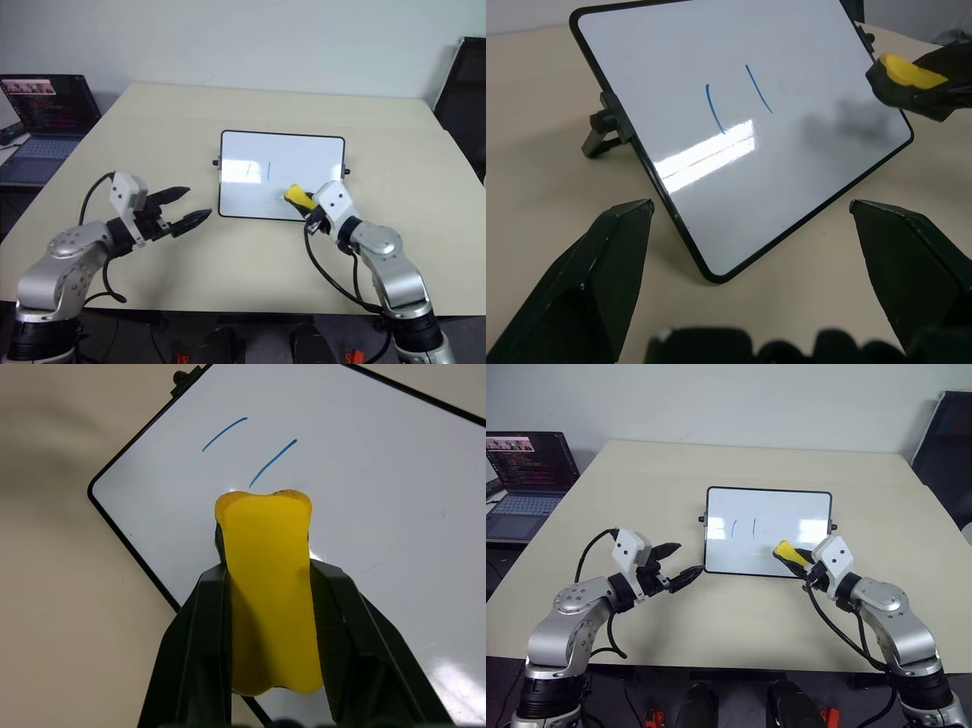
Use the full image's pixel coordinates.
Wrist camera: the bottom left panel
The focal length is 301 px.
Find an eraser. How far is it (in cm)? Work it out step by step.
Location: (269, 591)
Opposite edges: (262, 495), (274, 687)
Size in the image = √((274 - 262)² + (687 - 495)²) = 192 px
True size ≈ 6.1 cm
Depth = focal length · true size / size in the image = 301 · 6.1 / 192 = 9.6 cm
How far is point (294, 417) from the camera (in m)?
0.198
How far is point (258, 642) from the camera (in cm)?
9.1
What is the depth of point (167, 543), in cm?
19.6
